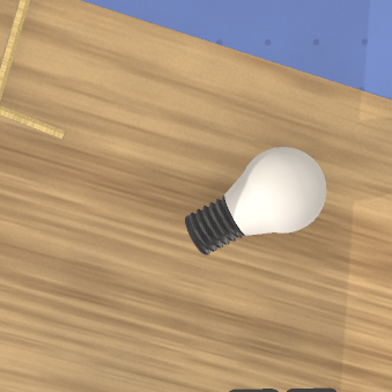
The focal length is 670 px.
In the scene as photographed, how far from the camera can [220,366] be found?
28.3cm

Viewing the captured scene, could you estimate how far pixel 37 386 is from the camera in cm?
29.1

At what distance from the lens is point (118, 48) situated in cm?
23.7

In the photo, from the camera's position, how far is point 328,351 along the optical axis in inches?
10.96

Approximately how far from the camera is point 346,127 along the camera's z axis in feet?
0.799

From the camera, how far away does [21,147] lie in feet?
0.828

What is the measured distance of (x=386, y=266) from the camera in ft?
0.863

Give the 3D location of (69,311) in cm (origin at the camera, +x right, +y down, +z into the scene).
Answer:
(-5.2, 4.7, 27.7)

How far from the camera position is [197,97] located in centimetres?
24.2

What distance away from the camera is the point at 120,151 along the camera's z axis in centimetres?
25.1
